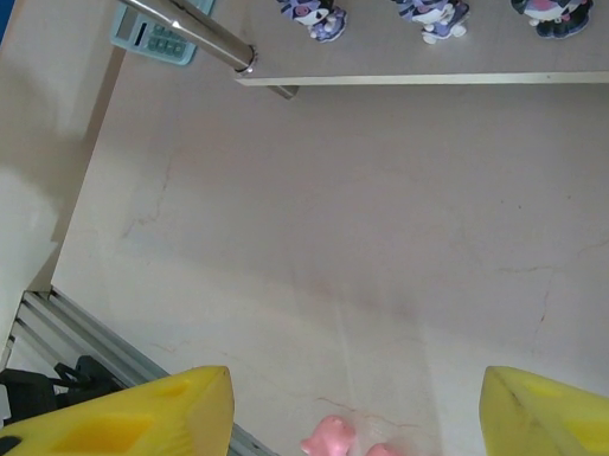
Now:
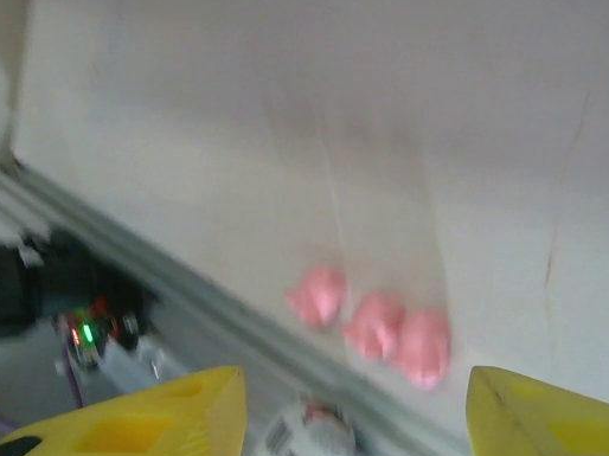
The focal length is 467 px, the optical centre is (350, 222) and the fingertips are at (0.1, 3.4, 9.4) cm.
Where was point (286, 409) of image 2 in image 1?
out of view
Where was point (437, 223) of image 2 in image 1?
[434, 385]
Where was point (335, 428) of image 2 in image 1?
out of view
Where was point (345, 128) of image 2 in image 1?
[354, 292]
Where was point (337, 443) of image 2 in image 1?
out of view
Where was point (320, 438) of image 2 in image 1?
out of view
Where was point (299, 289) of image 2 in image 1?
[313, 438]
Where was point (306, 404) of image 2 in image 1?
out of view
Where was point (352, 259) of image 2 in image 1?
[360, 413]
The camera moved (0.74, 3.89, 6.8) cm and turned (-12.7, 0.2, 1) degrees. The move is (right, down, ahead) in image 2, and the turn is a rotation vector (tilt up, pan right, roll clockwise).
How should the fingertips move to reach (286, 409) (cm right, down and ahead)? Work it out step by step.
Match in image 1: out of view, so can't triangulate
Depth by eye ≈ 31.5 cm
Right of the camera = (x - centre x) × depth / focal length = (286 - 350) × 31.5 / 467 = -4.3 cm
Down from the camera = (y - centre y) × depth / focal length = (409 - 222) × 31.5 / 467 = 12.6 cm
From the fingertips = (right, down, depth) - fingertips = (-4.3, 12.6, 31.5) - (0.1, 3.4, 9.4) = (-4.4, 9.2, 22.1) cm
Between the fingers? no
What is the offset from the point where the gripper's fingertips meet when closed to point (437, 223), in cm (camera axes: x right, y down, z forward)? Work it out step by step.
Match in image 1: (434, 385)
Lens distortion: small
Corrected for the turn = (434, 385) rotated by (12.7, -0.2, -1) degrees = (430, 274)
Disparity in y = 274 - 223 = 51 px
Pixels from centre = 274 - 222 = 52 px
Depth = (focal length × move down - pixels from centre × move ahead) / disparity = (467 × 3.89 - 52 × 6.8) / 51 = (1816.63 - 353.6) / 51 = 1463.03 / 51 = 28.7 cm
Right of the camera = (x - centre x) × depth / focal length = (437 - 350) × 28.7 / 467 = 5.3 cm
Down from the camera = (y - centre y) × depth / focal length = (223 - 222) × 28.7 / 467 = 0.1 cm
From the fingertips = (right, down, depth) - fingertips = (5.3, 0.1, 28.7) - (0.1, 3.4, 9.4) = (5.2, -3.3, 19.3) cm
Between the fingers? no
